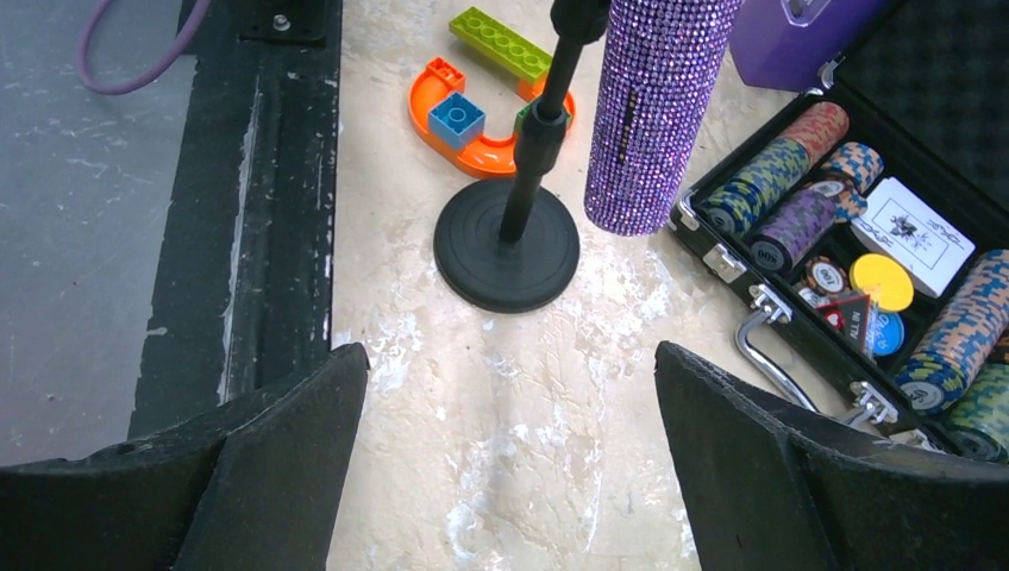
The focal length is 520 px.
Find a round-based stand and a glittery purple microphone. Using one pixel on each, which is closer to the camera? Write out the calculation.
Round-based stand: at (506, 276), depth ≈ 37.1 cm
Glittery purple microphone: at (666, 36), depth ≈ 15.4 cm
Depths: 15.4 < 37.1
Closer: glittery purple microphone
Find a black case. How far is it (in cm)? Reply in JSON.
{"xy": [915, 80], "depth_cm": 43.4}
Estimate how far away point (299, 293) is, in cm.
35.5
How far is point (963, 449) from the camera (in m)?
0.343
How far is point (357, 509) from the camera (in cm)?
31.2
